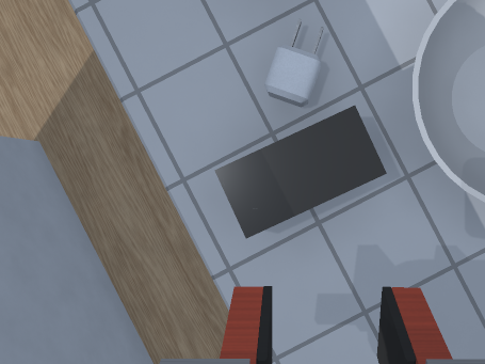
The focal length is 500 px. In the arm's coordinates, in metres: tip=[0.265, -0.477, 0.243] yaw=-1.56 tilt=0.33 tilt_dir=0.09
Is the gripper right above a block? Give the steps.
Block: pixel (301, 172)
Going straight down, the gripper lands at: (314, 245)
Error right in the picture: about -0.008 m
Error up in the picture: about 0.040 m
Picture right, in the arm's axes = (cos(yaw), sin(yaw)) = (cos(-1.56), sin(-1.56)) = (0.011, -1.000)
Picture up, in the arm's axes = (-sin(yaw), cos(yaw)) = (1.000, 0.011)
Move = error right * picture right + error up * picture up = -0.008 * (0.011, -1.000) + 0.040 * (1.000, 0.011) = (0.040, 0.008) m
Goal = tip + move = (0.265, -0.477) + (0.040, 0.008) = (0.305, -0.469) m
Distance to move = sqrt(0.040^2 + 0.008^2) = 0.041 m
Lined up (within 0.02 m)? 0.041 >= 0.02, so no
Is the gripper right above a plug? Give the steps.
Plug: pixel (293, 71)
Going straight down, the gripper lands at: (314, 245)
Error right in the picture: about -0.012 m
Error up in the picture: about 0.093 m
Picture right, in the arm's axes = (cos(yaw), sin(yaw)) = (cos(-1.56), sin(-1.56)) = (0.011, -1.000)
Picture up, in the arm's axes = (-sin(yaw), cos(yaw)) = (1.000, 0.011)
Move = error right * picture right + error up * picture up = -0.012 * (0.011, -1.000) + 0.093 * (1.000, 0.011) = (0.093, 0.013) m
Goal = tip + move = (0.265, -0.477) + (0.093, 0.013) = (0.358, -0.464) m
Distance to move = sqrt(0.093^2 + 0.013^2) = 0.094 m
Lined up (within 0.02 m)? 0.094 >= 0.02, so no
